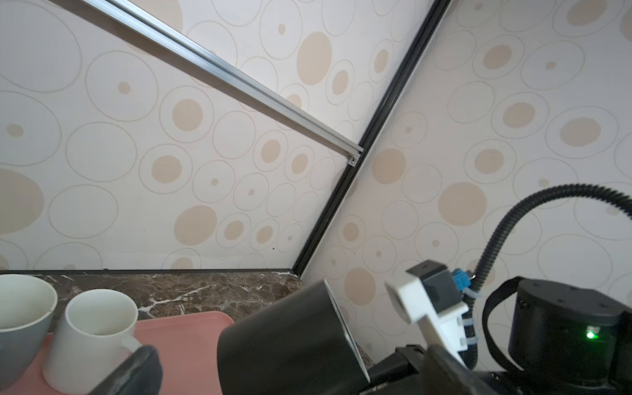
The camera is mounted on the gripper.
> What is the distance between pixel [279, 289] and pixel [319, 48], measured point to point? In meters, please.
The direct distance between pixel [279, 289] and pixel [319, 48] works out to 0.590 meters.
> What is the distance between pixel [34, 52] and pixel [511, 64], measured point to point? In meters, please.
The direct distance between pixel [34, 52] and pixel [511, 64] works out to 0.933 meters.
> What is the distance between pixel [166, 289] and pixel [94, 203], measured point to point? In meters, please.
The direct distance between pixel [166, 289] and pixel [94, 203] works out to 0.209 meters.
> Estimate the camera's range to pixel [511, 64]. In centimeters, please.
In camera coordinates, pixel [511, 64] has a depth of 72.2 centimeters.
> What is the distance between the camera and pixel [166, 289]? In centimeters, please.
Pixel [166, 289] lies at roughly 54.1 centimeters from the camera.
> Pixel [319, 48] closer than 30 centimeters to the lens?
No
